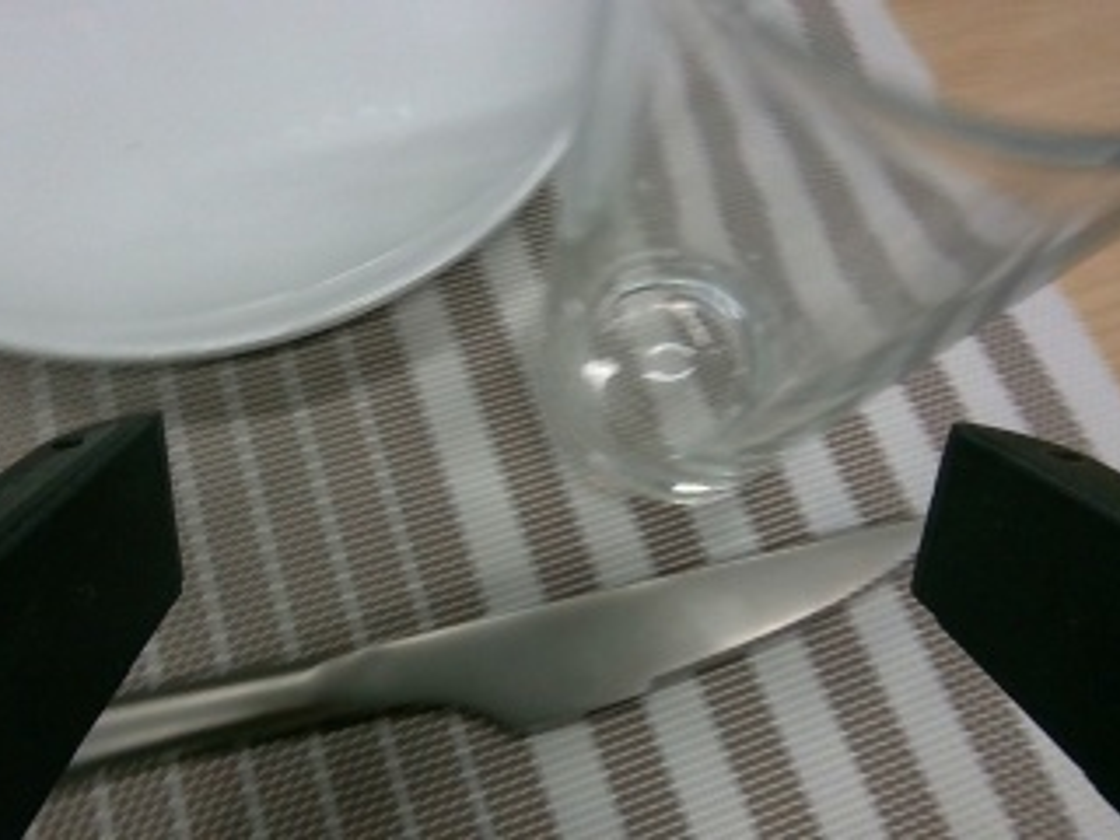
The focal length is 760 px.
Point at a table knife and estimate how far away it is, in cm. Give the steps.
Position in the image: (523, 659)
Opposite edges: (483, 619), (508, 728)
Size in the image = sqrt((508 - 483)^2 + (728 - 619)^2) = 112 px
Real size ≈ 2.0 cm
Distance = focal length * real size / size in the image = 760 * 2.0 / 112 = 13.6 cm
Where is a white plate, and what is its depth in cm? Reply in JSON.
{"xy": [155, 159], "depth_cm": 17.5}
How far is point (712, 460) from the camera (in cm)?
15.9
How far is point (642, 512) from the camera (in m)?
0.15
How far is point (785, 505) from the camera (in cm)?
15.7
